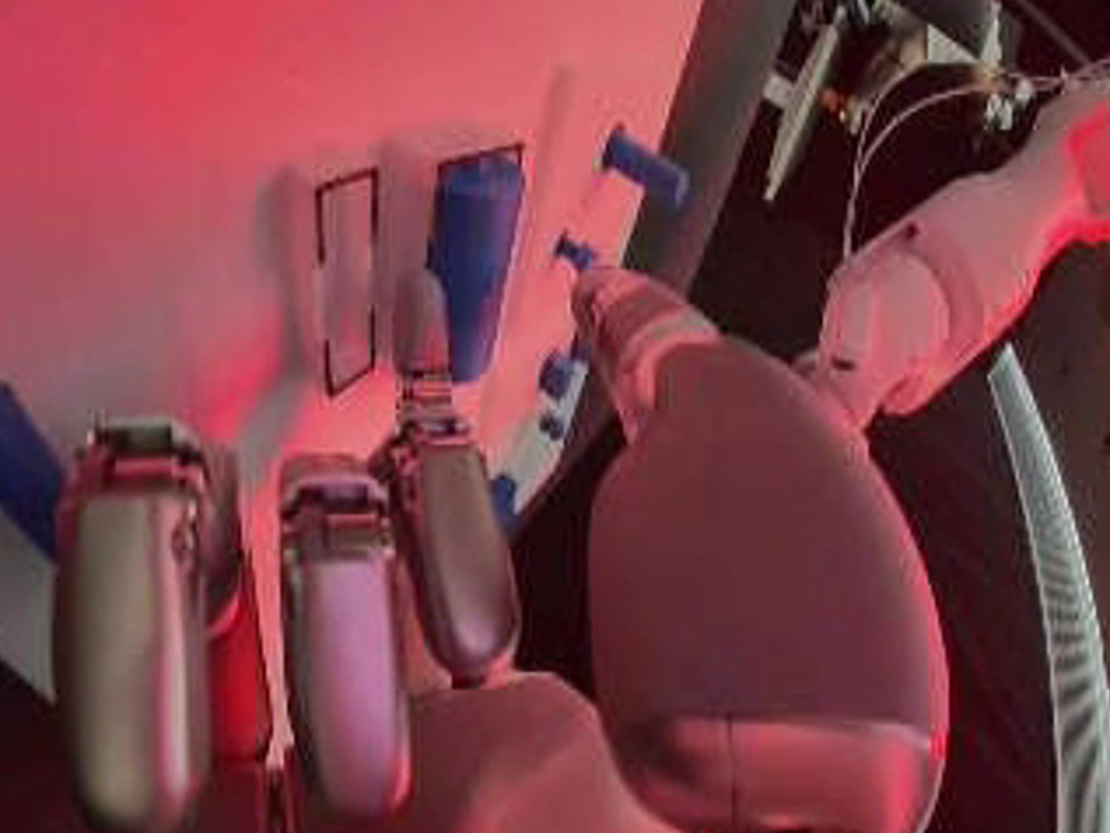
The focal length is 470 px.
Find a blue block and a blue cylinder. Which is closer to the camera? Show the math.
Blue block: pixel (660, 180), depth ≈ 21.7 cm
Blue cylinder: pixel (481, 201), depth ≈ 12.8 cm
Depths: 12.8 < 21.7
Closer: blue cylinder
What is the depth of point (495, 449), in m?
0.311
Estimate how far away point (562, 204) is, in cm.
22.2
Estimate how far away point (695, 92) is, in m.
0.326
